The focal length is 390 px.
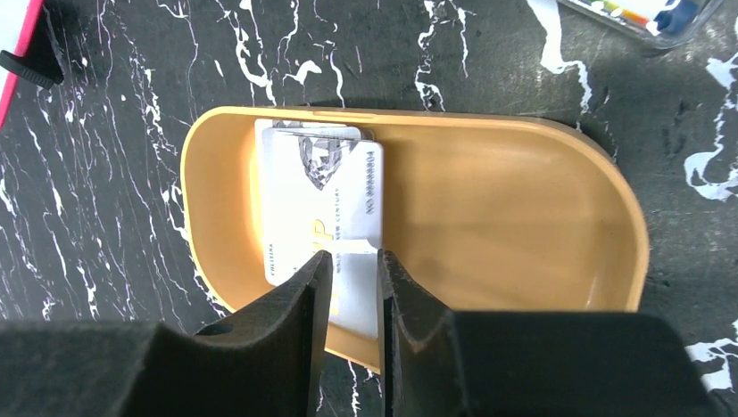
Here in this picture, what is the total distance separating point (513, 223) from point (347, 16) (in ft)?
0.372

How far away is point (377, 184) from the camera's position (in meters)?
0.154

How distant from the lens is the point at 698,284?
0.426 feet

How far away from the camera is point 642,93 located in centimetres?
12.5

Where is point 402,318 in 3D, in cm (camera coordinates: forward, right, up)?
(7.9, 0.7, -2.2)

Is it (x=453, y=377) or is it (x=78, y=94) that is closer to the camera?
(x=453, y=377)

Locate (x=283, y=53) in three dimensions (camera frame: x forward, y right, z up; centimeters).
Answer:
(19.2, -4.2, 7.7)

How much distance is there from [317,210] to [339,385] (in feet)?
0.411

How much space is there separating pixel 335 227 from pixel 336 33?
88 millimetres

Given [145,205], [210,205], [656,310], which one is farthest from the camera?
[145,205]

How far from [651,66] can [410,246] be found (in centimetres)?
11.0

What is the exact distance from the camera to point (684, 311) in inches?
5.26

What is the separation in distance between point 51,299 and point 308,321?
1.617 ft

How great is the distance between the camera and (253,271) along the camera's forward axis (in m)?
0.212

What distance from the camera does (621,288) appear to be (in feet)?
0.378

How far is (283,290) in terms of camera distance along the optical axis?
0.100 meters

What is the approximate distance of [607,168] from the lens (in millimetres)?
98

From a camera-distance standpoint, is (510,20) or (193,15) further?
(193,15)

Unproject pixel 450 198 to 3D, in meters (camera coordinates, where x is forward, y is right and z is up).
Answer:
(0.161, 0.034, 0.004)

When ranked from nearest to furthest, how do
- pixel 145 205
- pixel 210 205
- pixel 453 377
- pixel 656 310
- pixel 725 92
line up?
pixel 453 377 < pixel 725 92 < pixel 656 310 < pixel 210 205 < pixel 145 205

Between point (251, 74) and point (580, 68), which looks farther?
point (251, 74)

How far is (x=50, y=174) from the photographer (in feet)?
1.175

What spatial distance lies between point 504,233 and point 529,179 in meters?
0.024
